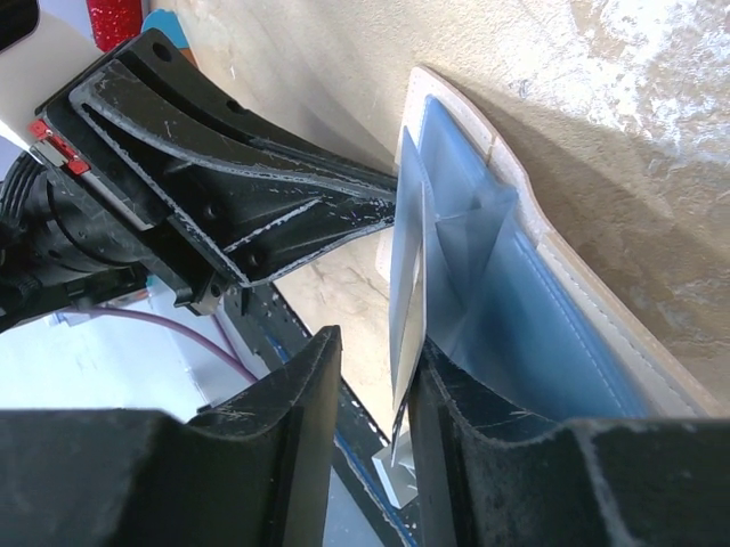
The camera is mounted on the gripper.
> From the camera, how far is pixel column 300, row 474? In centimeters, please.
about 7.3 cm
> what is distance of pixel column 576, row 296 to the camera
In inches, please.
about 4.8 in
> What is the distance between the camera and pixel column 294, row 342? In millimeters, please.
about 365 mm
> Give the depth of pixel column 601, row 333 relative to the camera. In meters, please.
about 0.118 m
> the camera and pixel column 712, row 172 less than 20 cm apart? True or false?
true
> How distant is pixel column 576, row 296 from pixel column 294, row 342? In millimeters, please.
about 275 mm
